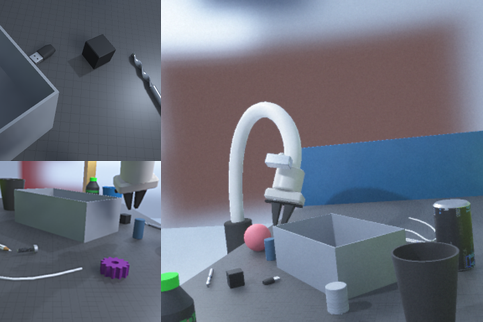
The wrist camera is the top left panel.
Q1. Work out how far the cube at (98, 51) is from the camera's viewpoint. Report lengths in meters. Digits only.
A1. 0.234

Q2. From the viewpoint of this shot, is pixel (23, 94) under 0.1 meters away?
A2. no

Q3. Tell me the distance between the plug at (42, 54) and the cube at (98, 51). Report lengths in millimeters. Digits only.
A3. 68

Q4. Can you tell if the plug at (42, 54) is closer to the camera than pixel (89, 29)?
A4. yes

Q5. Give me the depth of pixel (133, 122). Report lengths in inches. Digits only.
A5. 9.0

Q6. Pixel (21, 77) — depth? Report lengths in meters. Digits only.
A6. 0.180

